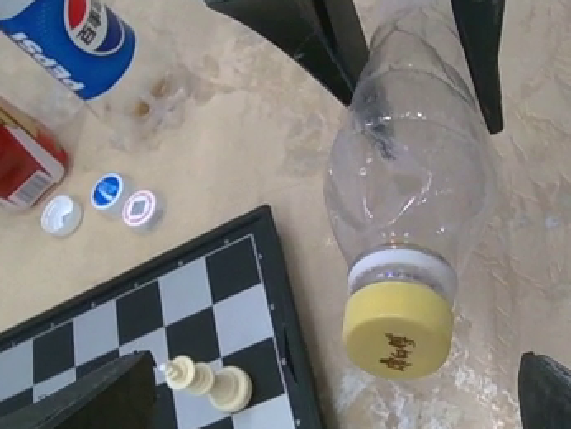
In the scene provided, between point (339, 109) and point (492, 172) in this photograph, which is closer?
point (492, 172)

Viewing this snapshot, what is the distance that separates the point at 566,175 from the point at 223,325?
21.8 cm

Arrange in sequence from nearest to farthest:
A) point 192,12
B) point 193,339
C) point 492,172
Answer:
point 492,172 < point 193,339 < point 192,12

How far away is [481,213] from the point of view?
0.19m

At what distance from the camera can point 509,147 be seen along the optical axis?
372 mm

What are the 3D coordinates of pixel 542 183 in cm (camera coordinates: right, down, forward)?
(14.5, -1.8, 35.2)

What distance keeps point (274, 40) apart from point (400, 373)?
4.68 inches

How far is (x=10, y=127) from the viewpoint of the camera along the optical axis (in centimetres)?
50.8

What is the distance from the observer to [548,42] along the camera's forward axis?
1.280 ft

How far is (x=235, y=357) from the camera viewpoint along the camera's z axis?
1.230 feet

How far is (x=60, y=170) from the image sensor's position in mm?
545

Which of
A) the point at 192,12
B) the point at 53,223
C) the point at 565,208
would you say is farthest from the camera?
the point at 192,12

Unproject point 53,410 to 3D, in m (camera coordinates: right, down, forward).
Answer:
(-0.039, 0.033, 0.112)

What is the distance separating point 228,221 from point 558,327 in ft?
0.70

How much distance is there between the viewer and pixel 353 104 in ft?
0.73

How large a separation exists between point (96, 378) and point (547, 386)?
89 mm

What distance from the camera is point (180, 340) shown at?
399 millimetres

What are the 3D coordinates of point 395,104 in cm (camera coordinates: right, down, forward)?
(3.5, -3.5, 20.6)

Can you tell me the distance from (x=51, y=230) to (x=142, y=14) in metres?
0.21

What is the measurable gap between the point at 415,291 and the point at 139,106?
0.36m

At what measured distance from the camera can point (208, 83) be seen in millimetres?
519

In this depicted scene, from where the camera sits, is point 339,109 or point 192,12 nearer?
point 339,109

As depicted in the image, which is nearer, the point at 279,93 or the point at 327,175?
the point at 327,175
